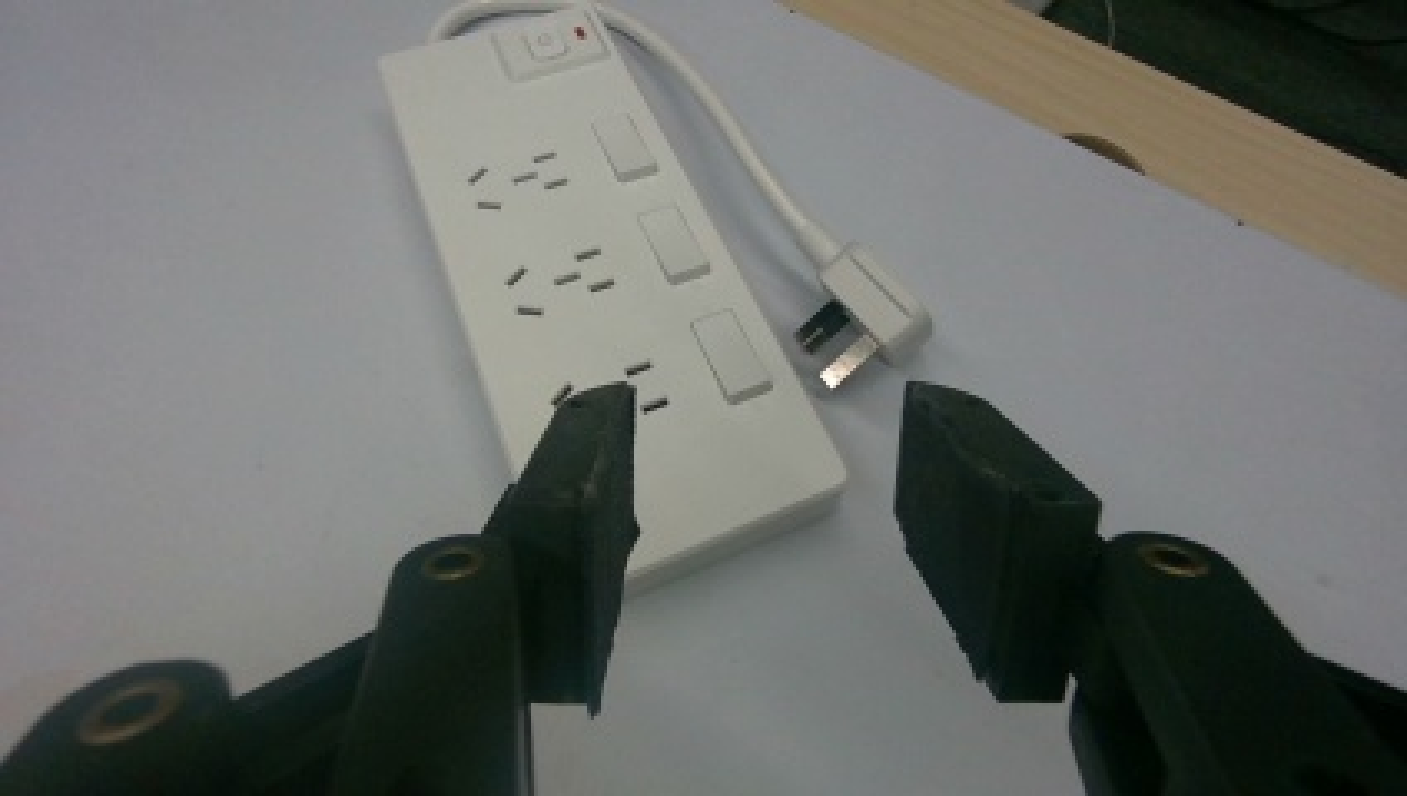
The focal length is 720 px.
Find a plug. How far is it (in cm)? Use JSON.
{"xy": [871, 306], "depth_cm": 21.3}
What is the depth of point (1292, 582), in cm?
21.5
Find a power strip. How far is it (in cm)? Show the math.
Location: (602, 296)
Opposite edges: (472, 351), (715, 229)
Size in pixels = √((715 - 472)² + (351 - 229)²) = 272 px
True size ≈ 8.5 cm
Distance = focal length · true size / size in pixels = 720 · 8.5 / 272 = 22.5 cm
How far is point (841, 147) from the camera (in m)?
0.284
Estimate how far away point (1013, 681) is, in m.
0.077
